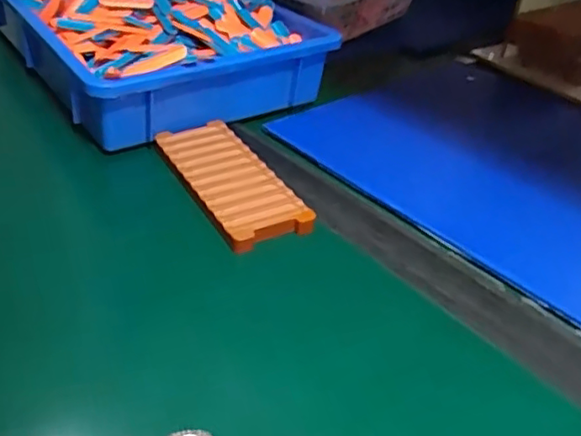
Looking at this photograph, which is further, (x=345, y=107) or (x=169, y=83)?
(x=345, y=107)

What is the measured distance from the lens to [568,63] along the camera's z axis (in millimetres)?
817

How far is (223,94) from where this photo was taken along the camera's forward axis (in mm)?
614

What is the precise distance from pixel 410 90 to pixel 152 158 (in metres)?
0.35

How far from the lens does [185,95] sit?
22.86 inches

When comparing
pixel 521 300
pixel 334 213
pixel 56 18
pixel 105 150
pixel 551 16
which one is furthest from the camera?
pixel 551 16

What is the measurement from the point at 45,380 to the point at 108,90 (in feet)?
0.88

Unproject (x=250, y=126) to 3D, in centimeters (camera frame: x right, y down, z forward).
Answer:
(-4.5, -9.9, 66.2)

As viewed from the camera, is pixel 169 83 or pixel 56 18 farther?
pixel 56 18

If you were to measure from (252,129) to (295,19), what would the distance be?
0.550 ft

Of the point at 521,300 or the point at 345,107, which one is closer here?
the point at 521,300

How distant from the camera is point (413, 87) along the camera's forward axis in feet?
2.58

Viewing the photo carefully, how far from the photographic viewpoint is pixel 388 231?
51.6 centimetres

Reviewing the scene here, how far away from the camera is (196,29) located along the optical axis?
2.266 feet

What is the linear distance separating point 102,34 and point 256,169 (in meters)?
0.24

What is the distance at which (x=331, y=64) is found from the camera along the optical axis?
79.6cm

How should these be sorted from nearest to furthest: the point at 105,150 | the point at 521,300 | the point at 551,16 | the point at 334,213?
the point at 521,300 < the point at 334,213 < the point at 105,150 < the point at 551,16

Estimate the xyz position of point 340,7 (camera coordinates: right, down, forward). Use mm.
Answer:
(63, -277, 819)

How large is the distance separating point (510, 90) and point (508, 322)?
1.468 ft

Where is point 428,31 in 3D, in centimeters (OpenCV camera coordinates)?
(20.1, -27.9, 95.4)

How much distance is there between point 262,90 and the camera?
644mm

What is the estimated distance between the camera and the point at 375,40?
36.01 inches

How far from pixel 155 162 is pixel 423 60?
46.0 centimetres
